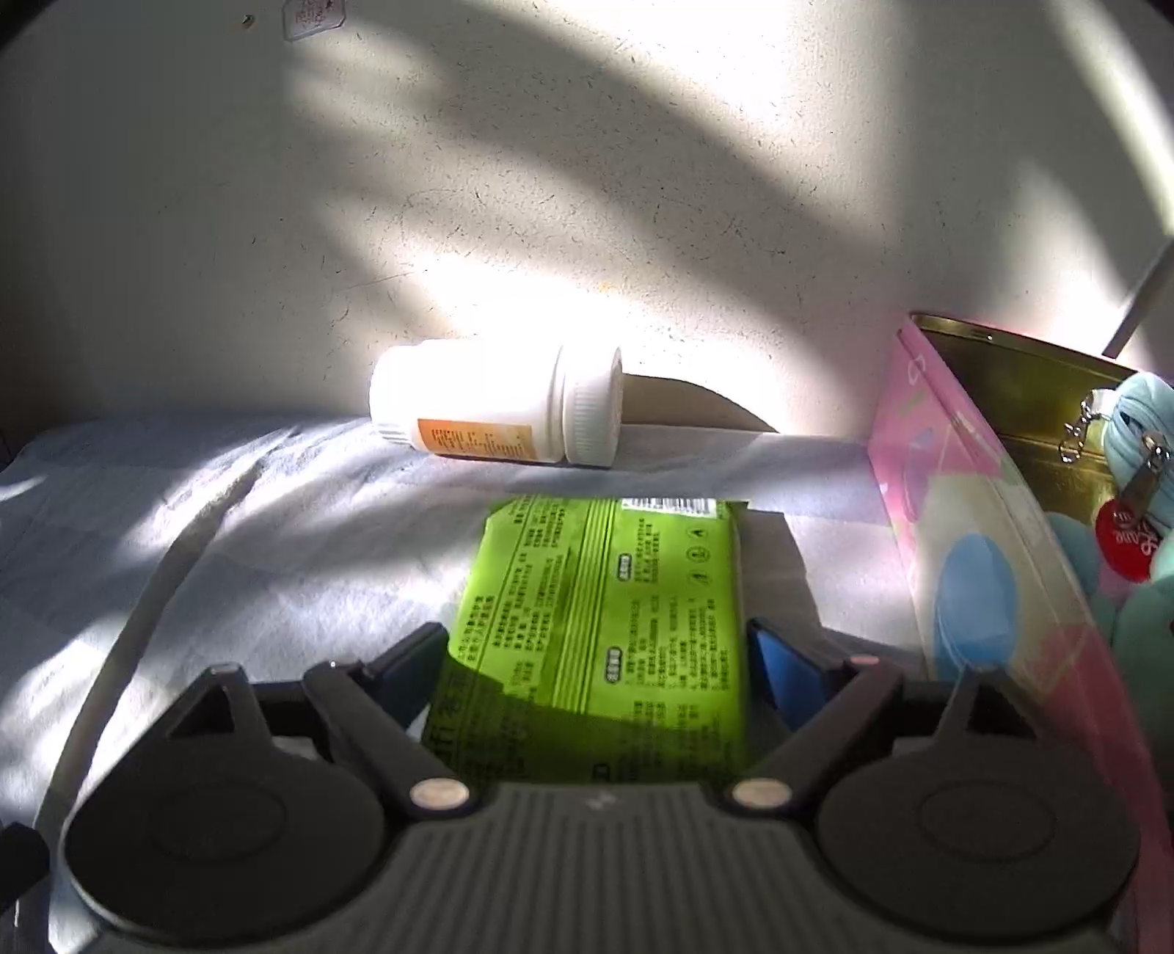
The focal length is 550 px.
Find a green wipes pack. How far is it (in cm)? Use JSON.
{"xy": [602, 624], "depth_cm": 12.1}
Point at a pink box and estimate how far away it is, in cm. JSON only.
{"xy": [976, 573], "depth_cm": 11.2}
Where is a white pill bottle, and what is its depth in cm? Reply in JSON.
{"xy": [499, 410], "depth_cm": 19.6}
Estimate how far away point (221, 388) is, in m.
0.259
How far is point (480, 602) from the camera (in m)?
0.126
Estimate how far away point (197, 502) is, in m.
0.204
